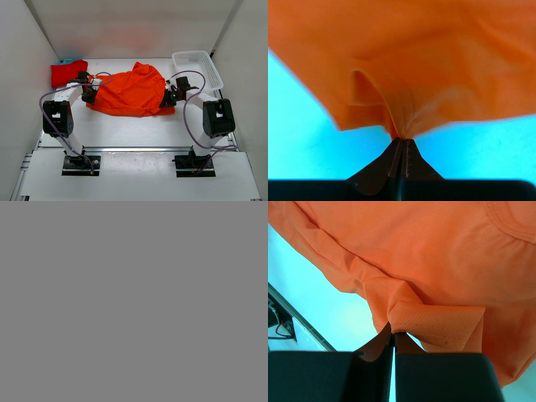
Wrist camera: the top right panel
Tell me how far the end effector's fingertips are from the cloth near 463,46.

0.081 m

